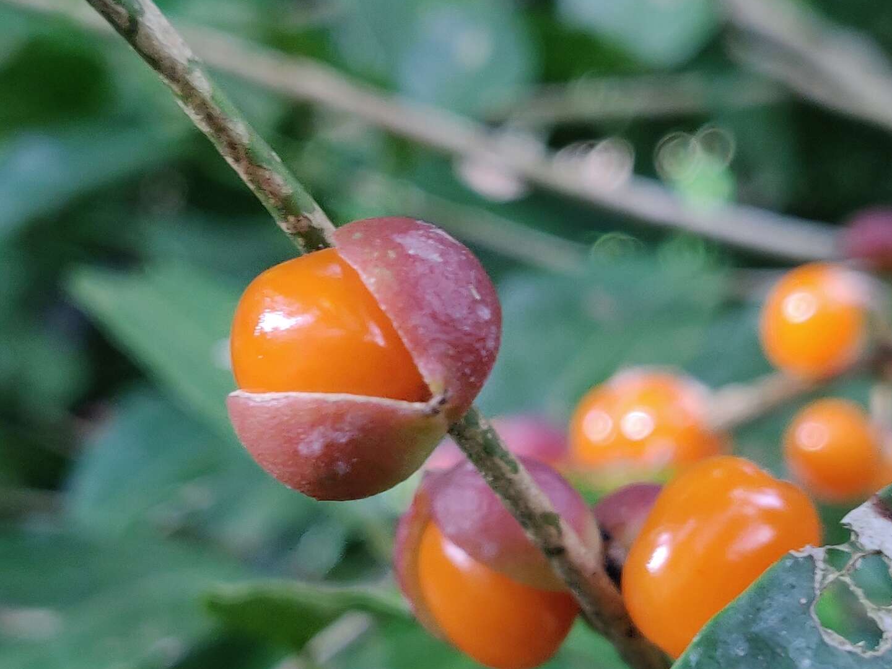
**If I'm looking through this camera, how far away is the spot at pixel x=697, y=492? A rough figure will do.**
Around 86 millimetres.

**How far from the camera would you say the ripe orange berry at x=710, y=546 is? A rough figure will do.**
Around 84 millimetres.

**Guess how far the unripe fruit at x=360, y=355 is from the lens. A rough figure will do.**
Around 76 millimetres.

**please estimate depth for the spot at pixel x=394, y=333
A rough figure will do.**
Around 76 millimetres.

**Distance of the glossy orange seed at x=318, y=335 from the lens? A rough figure will do.**
Around 74 millimetres.

**Depth to the spot at pixel x=851, y=655, please. A rough figure will do.**
Around 79 millimetres.

